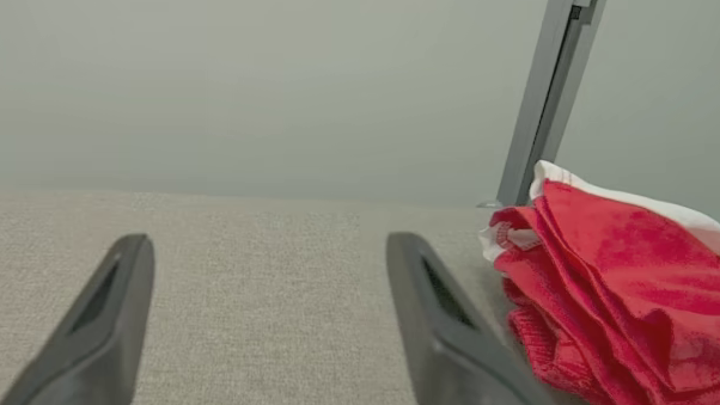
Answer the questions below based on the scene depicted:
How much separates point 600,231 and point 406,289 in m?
0.257

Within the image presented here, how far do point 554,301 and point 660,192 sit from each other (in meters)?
0.615

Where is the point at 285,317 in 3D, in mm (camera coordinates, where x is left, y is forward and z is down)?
(40, 312, 61)

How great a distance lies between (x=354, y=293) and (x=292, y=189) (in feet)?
1.352

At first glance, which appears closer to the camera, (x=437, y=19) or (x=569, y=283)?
(x=569, y=283)

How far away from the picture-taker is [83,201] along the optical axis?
417mm

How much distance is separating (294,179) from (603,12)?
1.324 feet

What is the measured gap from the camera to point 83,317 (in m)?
0.081

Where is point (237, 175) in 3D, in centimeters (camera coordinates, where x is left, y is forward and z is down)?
(15.1, 71.7, -3.3)

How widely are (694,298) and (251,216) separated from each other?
0.264 metres

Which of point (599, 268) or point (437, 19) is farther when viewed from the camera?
point (437, 19)

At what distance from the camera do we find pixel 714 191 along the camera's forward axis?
2.730 feet

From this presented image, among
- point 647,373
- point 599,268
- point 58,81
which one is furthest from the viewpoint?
point 58,81

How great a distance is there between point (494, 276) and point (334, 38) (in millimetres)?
373

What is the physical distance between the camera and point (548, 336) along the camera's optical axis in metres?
0.287

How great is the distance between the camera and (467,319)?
0.087m

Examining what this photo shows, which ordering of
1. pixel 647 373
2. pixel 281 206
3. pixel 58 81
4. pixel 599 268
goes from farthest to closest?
pixel 58 81, pixel 281 206, pixel 599 268, pixel 647 373

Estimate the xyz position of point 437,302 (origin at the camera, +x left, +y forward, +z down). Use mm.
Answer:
(-11, 87, 14)

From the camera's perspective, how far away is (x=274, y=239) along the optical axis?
389mm

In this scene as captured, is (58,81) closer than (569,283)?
No

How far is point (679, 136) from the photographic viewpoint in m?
0.786

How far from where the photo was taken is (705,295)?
0.302 m

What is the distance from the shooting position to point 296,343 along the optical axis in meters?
0.293
